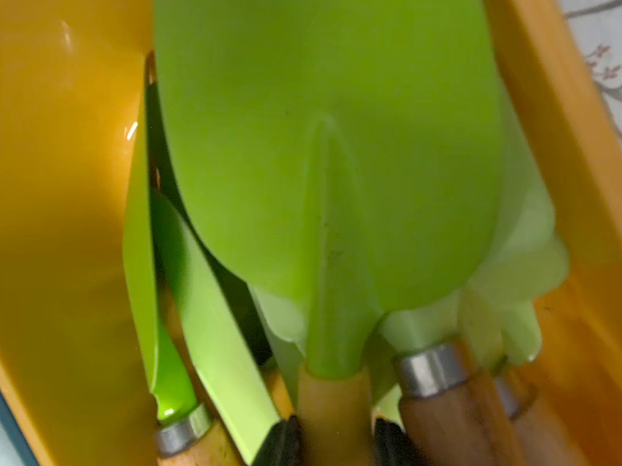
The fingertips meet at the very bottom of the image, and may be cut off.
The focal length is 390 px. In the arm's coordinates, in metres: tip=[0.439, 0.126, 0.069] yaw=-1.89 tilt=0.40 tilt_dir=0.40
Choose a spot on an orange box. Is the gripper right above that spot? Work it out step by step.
Orange box: at (27, 119)
Going straight down, the gripper lands at: (342, 443)
Offset right in the picture ~ -0.105 m
Offset up in the picture ~ 0.074 m
Picture right, in the arm's axes = (cos(yaw), sin(yaw)) = (cos(-1.89), sin(-1.89)) = (-0.314, -0.949)
Picture up, in the arm's axes = (-sin(yaw), cos(yaw)) = (0.949, -0.314)
Move = offset right * picture right + offset up * picture up = -0.105 * (-0.314, -0.949) + 0.074 * (0.949, -0.314) = (0.103, 0.076) m
New position = tip + move = (0.439, 0.126) + (0.103, 0.076) = (0.542, 0.202) m
Length of the move = sqrt(0.103**2 + 0.076**2) = 0.128 m
Lined up (within 0.02 m)? 0.128 >= 0.02, so no
